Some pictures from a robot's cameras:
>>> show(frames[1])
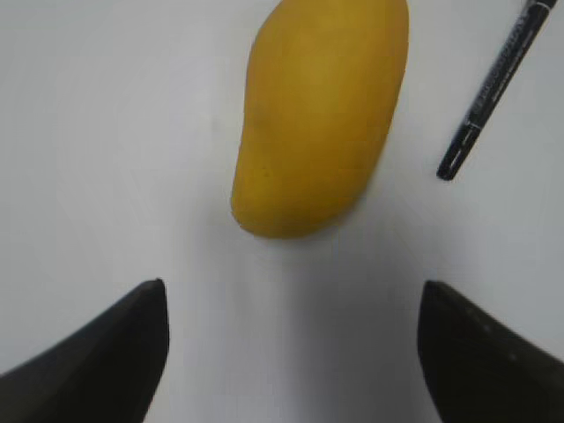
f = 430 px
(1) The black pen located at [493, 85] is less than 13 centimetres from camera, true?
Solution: no
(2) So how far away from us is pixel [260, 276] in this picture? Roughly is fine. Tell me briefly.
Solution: Pixel [260, 276] appears at a camera distance of 22 centimetres.
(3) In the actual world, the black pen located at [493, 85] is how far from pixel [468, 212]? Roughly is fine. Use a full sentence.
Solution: Measured in 3D, the distance from the black pen located at [493, 85] to pixel [468, 212] is 6 centimetres.
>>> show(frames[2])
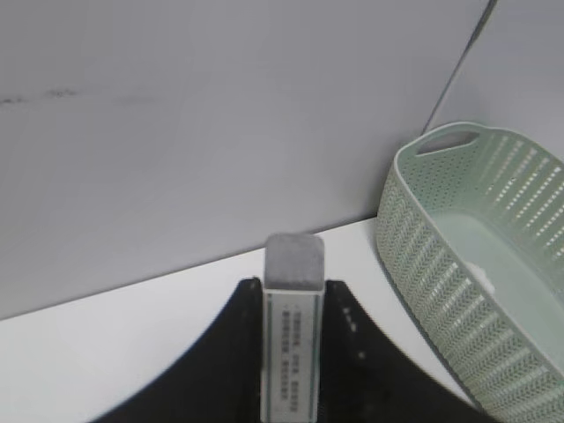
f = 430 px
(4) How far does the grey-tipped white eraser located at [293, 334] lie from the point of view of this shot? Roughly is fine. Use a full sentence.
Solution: The grey-tipped white eraser located at [293, 334] is at a depth of 11 centimetres.
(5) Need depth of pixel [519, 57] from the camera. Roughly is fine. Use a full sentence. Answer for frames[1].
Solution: The distance from the camera to pixel [519, 57] comes out to 20 centimetres.
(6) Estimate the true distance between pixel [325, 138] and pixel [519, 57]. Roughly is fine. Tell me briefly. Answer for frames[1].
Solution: distance from pixel [325, 138] to pixel [519, 57] is roughly 11 centimetres
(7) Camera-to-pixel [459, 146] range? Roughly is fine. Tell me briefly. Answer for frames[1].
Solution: The distance from the camera to pixel [459, 146] is 21 centimetres.
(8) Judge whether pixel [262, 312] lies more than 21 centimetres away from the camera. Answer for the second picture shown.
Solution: no
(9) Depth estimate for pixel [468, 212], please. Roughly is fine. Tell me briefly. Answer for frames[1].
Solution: The photo places pixel [468, 212] at a depth of 21 centimetres.
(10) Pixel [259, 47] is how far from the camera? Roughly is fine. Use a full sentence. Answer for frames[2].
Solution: Relative to the camera, pixel [259, 47] sits at a depth of 21 centimetres.
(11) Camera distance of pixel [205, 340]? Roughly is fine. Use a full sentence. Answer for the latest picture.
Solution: From where the picture was taken, pixel [205, 340] is about 9 centimetres away.
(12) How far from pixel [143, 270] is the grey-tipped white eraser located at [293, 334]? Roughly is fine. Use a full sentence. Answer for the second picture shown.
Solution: As the crow flies, the grey-tipped white eraser located at [293, 334] to pixel [143, 270] is 22 centimetres.
